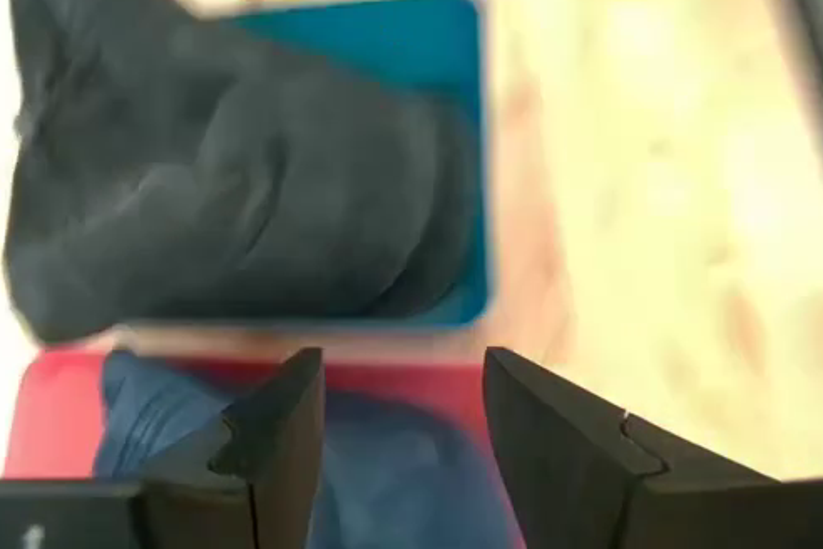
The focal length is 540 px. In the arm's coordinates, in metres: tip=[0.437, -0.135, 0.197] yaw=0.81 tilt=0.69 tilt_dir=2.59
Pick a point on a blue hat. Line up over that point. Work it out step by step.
Blue hat: at (387, 461)
Spot straight below the gripper: (438, 426)
Offset right in the picture ~ -0.023 m
Offset up in the picture ~ -0.015 m
Picture right, in the arm's axes = (cos(yaw), sin(yaw)) = (cos(0.81), sin(0.81)) = (0.689, 0.724)
Picture up, in the arm's axes = (-sin(yaw), cos(yaw)) = (-0.724, 0.689)
Move = offset right * picture right + offset up * picture up = -0.023 * (0.689, 0.724) + (-0.015) * (-0.724, 0.689) = (-0.005, -0.027) m
New position = tip + move = (0.437, -0.135) + (-0.005, -0.027) = (0.432, -0.162) m
Length of the move = sqrt((-0.005)**2 + (-0.027)**2) = 0.027 m
Lined up before moving (within 0.02 m)? 0.027 >= 0.02, so no
